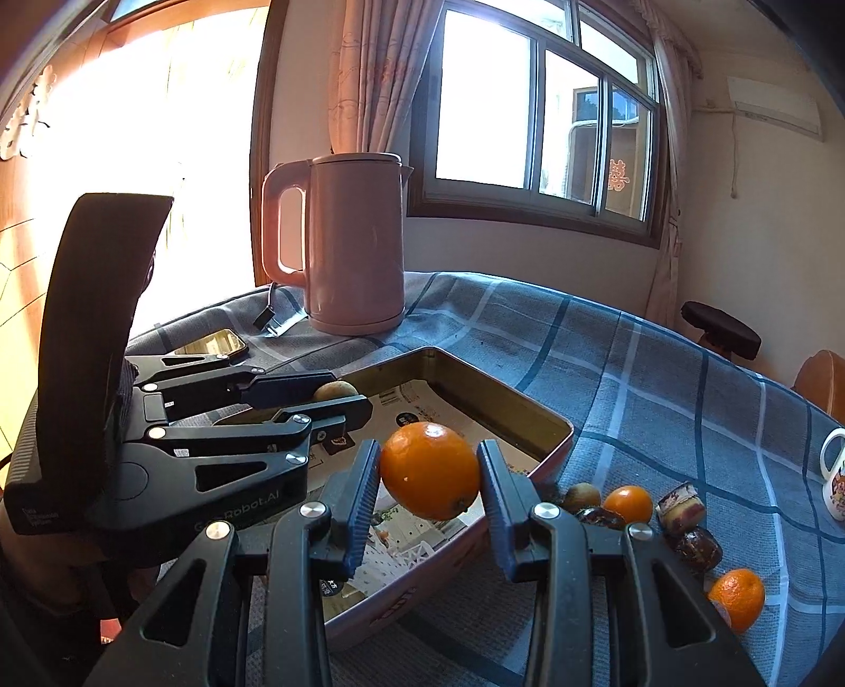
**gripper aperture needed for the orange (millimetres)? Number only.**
39

